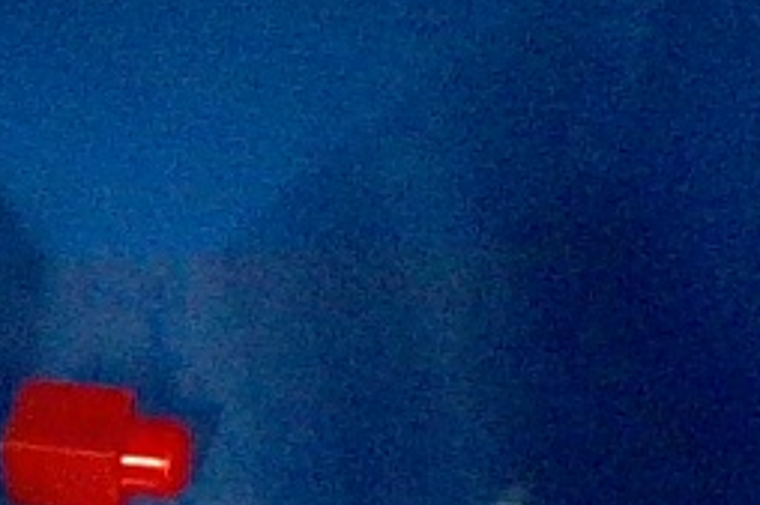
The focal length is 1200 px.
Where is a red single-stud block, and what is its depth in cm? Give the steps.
Pixel: (82, 449)
Opposite edges: (1, 440), (189, 459)
Apparent size = √((189 − 1)² + (459 − 440)²) = 189 px
Real size ≈ 6.1 cm
Depth = focal length × real size / apparent size = 1200 × 6.1 / 189 = 38.7 cm
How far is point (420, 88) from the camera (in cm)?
47.2
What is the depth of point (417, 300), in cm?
49.6
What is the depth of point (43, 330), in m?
0.47
